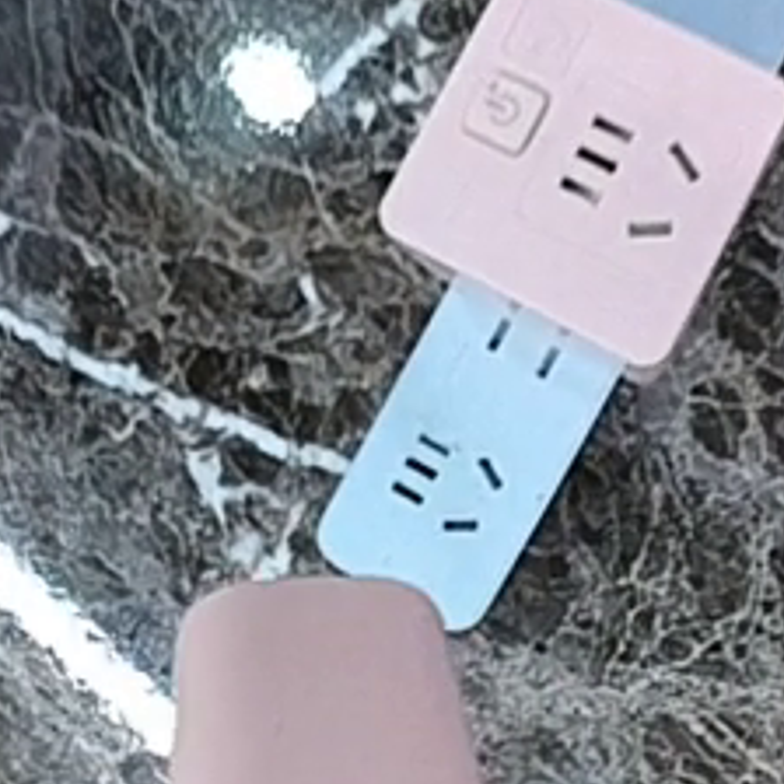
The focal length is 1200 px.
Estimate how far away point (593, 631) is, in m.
0.286
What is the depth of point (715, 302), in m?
0.286
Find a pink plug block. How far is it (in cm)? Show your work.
Pixel: (589, 159)
Edge pixels: (445, 91), (730, 234)
Size in the image = √((730 - 445)² + (234 - 91)²) = 319 px
Real size ≈ 5.8 cm
Depth = focal length · real size / size in the image = 1200 · 5.8 / 319 = 21.8 cm
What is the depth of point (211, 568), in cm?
30.9
